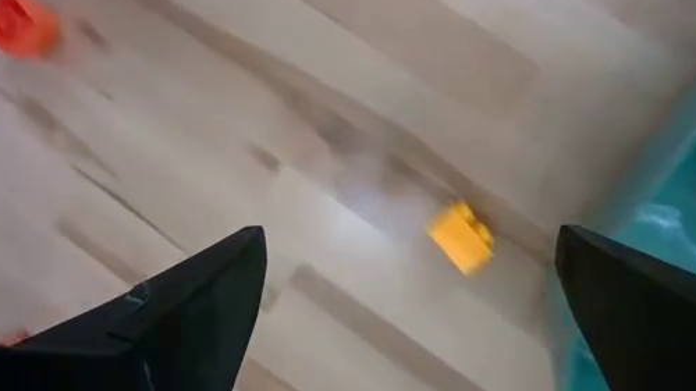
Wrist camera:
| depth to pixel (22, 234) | 332 mm |
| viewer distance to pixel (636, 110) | 238 mm |
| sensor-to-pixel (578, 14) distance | 238 mm |
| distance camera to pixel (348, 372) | 294 mm |
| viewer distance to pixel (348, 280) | 286 mm |
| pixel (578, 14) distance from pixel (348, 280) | 205 mm |
